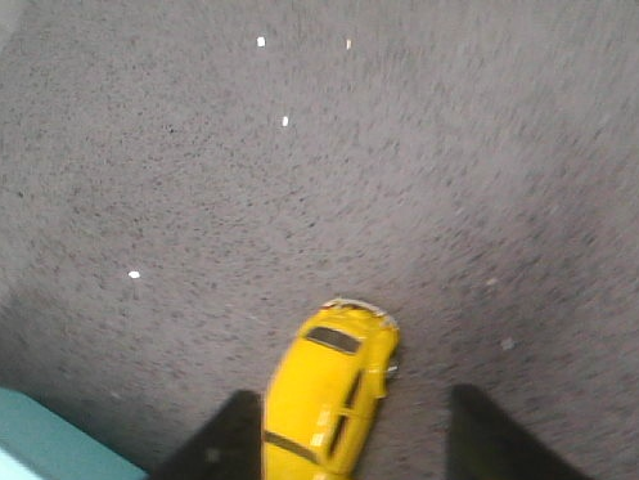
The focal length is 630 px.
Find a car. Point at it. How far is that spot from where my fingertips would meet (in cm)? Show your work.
Where the fingertips would meet: at (347, 463), depth ≈ 11.6 cm
Car: at (338, 366), depth ≈ 27.4 cm
Forward = object depth - fingertip depth = 27.4 - 11.6 = 15.8 cm
Right of the fingertips ≈ -0.4 cm
Down from the fingertips ≈ 0.3 cm
Straight-line distance = √(forward² + right² + down²) = √(15.8² + (-0.4)² + 0.3²) = 15.8 cm
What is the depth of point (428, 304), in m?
0.305
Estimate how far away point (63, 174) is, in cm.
41.7
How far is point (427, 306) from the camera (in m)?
0.305
